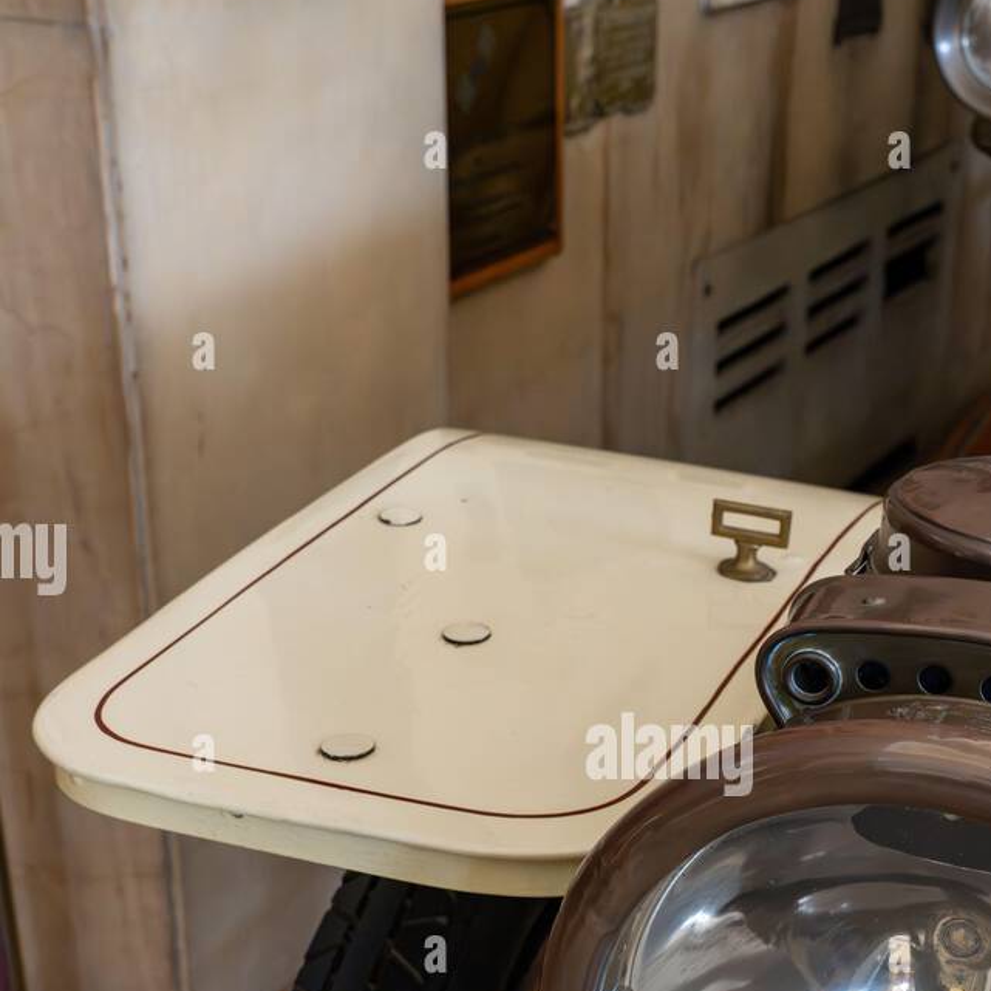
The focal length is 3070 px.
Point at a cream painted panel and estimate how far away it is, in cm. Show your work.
Position in the image: (435, 704)
Edge pixels: (61, 773), (866, 535)
Size in the image = √((866 − 61)² + (773 − 535)²) = 839 px
Real size ≈ 35.1 cm
Depth = focal length × real size ÷ size in the image = 3070 × 35.1 ÷ 839 = 128.4 cm
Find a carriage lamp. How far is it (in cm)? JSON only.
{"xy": [948, 971], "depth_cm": 109.7}
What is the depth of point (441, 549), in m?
1.405
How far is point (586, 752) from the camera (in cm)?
121.4
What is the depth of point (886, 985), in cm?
109.9
